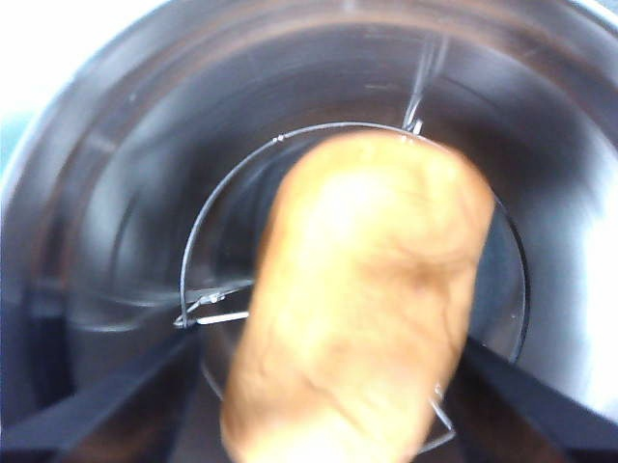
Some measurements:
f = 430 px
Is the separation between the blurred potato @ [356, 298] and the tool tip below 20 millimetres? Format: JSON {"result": false}
